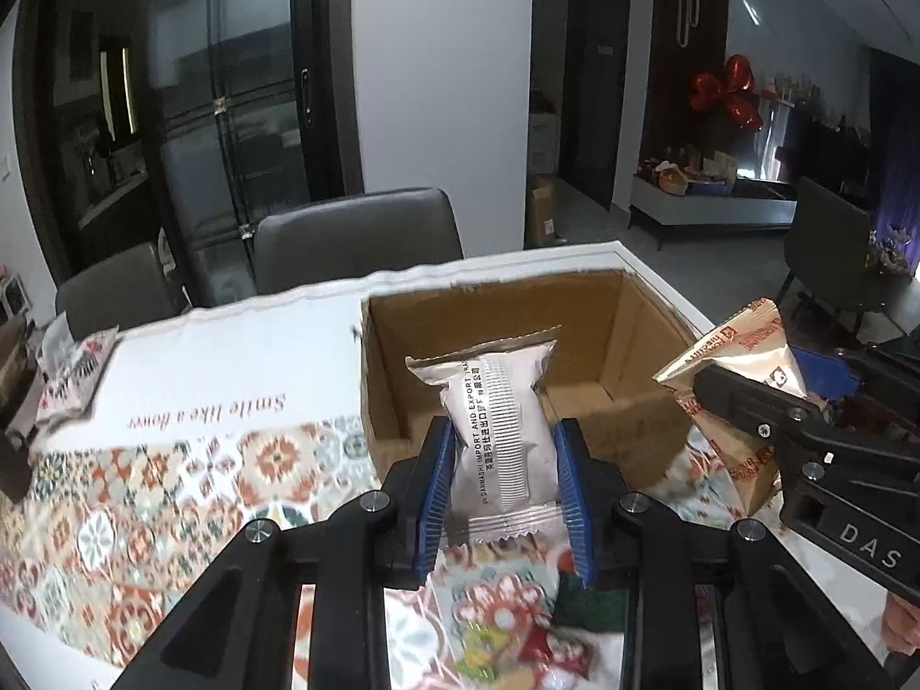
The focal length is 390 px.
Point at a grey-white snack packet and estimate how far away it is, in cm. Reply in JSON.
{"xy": [507, 468], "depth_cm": 10.7}
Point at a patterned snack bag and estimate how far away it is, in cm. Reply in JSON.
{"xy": [748, 343], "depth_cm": 14.5}
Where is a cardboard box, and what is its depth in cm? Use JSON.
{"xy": [617, 335], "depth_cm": 37.6}
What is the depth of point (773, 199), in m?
2.325
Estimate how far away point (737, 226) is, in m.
2.373
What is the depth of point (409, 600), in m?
0.247
